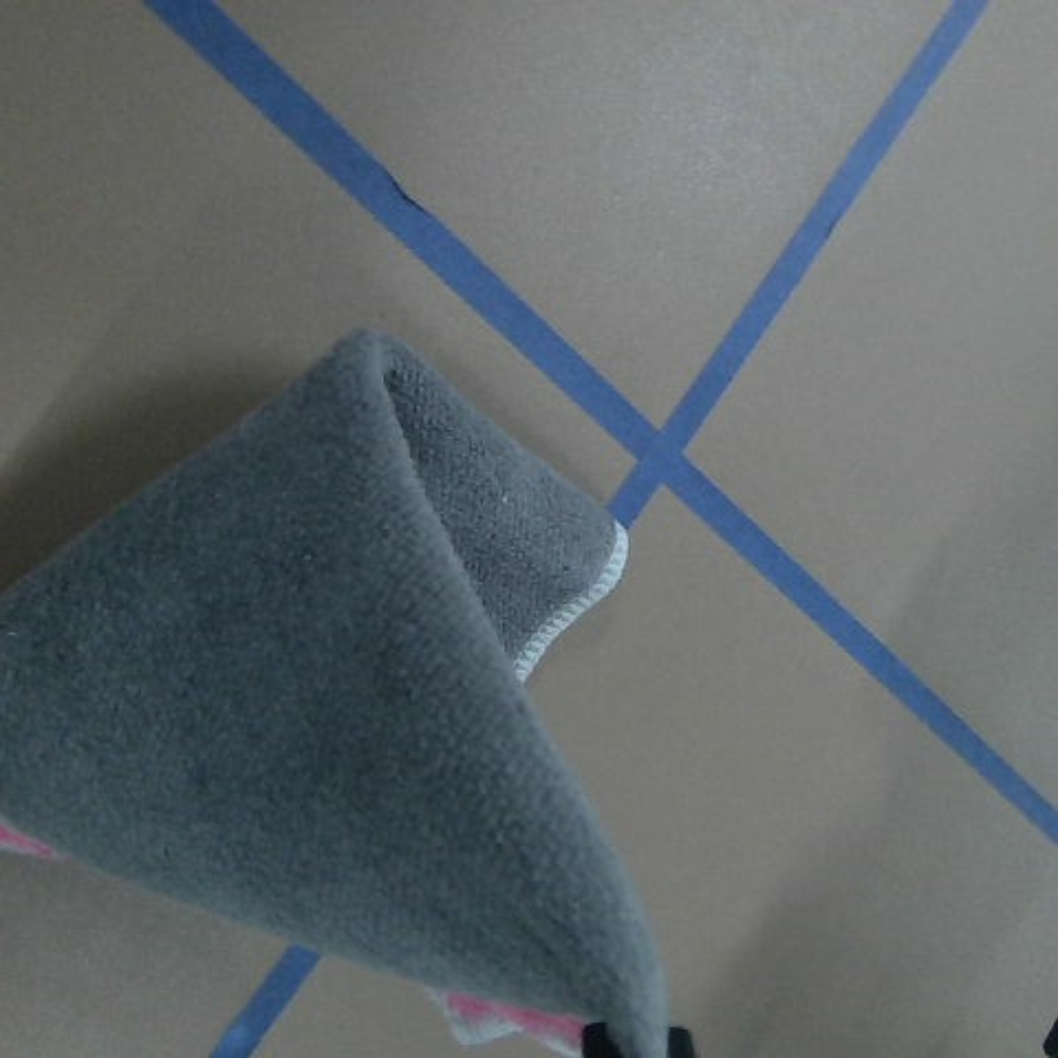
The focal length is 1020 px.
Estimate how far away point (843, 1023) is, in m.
0.369
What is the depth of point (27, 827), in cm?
19.2
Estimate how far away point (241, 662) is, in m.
0.188
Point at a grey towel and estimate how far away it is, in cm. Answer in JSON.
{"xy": [247, 699], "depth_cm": 18.6}
